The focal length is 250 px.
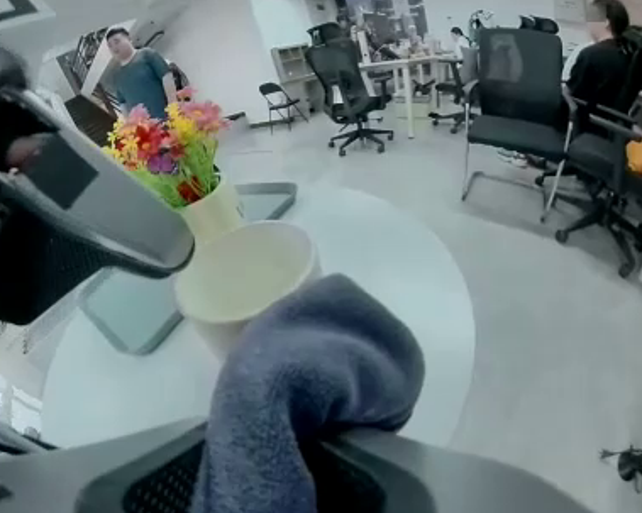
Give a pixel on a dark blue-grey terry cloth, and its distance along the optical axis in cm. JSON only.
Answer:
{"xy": [297, 385], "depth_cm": 7.6}

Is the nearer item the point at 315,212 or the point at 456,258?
the point at 315,212

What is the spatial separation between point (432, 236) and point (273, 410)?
24.5cm

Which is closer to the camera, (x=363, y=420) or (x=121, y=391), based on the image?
(x=363, y=420)

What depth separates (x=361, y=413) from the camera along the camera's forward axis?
90mm

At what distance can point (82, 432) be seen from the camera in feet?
0.42

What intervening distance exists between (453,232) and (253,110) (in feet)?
12.89

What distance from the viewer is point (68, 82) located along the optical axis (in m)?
2.82

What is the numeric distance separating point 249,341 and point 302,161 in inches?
99.53

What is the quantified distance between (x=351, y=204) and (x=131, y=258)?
0.29m

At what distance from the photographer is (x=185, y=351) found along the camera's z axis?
0.636ft

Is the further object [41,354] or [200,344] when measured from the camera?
[41,354]

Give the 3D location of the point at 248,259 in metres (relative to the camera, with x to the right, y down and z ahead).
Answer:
(-0.043, 0.002, 0.150)

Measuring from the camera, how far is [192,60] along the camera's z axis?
3.53 metres

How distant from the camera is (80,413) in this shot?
0.14 meters

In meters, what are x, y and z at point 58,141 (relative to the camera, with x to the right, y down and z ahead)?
(-0.086, -0.045, 0.057)

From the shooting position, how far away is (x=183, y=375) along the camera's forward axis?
0.17m

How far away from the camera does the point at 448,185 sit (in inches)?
65.52
